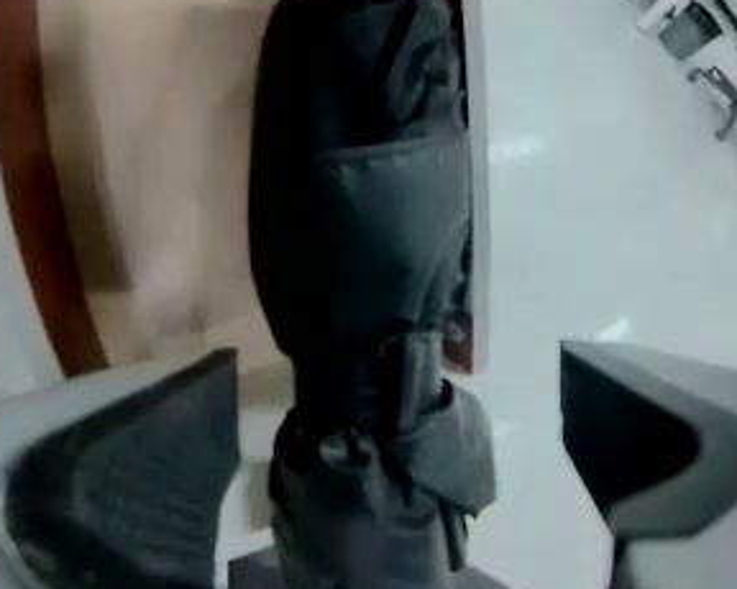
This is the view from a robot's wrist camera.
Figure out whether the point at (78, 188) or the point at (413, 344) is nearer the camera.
The point at (413, 344)
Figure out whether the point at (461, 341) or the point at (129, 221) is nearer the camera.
The point at (129, 221)
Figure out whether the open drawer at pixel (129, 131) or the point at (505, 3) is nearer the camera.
The open drawer at pixel (129, 131)
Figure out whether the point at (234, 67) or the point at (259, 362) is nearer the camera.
The point at (234, 67)
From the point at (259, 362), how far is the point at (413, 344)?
0.119 meters
